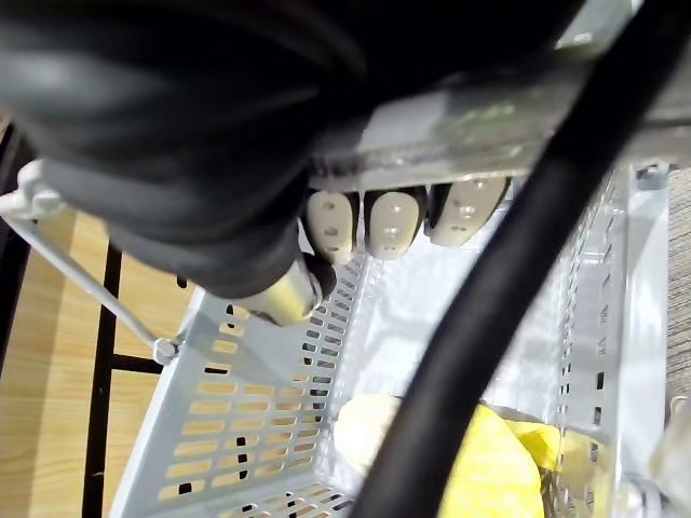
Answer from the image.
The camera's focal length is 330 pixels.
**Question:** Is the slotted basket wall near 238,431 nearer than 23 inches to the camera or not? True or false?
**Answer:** true

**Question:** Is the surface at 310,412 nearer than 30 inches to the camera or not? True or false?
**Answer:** true

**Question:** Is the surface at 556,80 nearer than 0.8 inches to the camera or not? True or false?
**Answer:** false

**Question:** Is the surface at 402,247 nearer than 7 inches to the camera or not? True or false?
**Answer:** true

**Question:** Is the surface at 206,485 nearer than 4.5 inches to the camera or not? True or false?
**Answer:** false

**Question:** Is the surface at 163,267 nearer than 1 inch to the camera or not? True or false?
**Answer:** false

